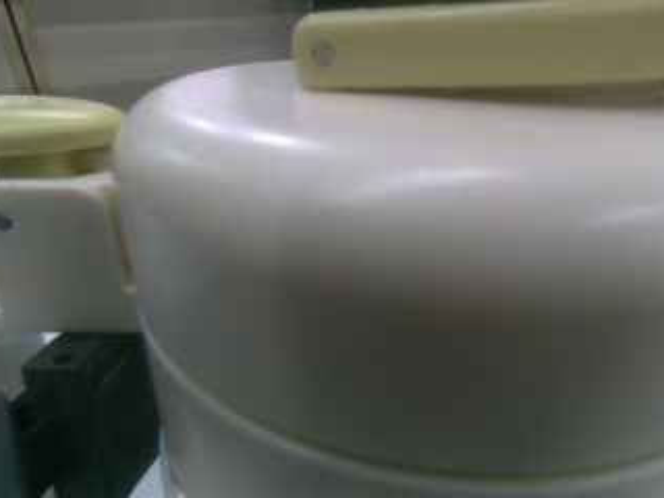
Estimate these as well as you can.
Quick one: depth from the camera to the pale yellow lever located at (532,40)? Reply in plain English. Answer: Roughly 5.0 cm.
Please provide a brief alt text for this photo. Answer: A close-up of a glossy, pale rounded container with a yellowish handle-like piece on top.
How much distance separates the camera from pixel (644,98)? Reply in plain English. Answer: Around 5.2 cm.
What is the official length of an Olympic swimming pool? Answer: An Olympic swimming pool is 50 metres long.
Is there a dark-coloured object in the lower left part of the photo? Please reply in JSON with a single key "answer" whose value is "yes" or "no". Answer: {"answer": "yes"}
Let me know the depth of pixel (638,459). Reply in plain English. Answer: Its depth is about 4.9 cm.
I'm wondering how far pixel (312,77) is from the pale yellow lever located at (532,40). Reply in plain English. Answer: Straight line: 2.9 cm.
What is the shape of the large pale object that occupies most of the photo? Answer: It is roughly cylindrical, with a rounded upper edge.
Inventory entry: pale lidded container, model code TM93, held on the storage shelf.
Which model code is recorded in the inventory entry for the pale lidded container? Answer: The recorded model code is TM93.
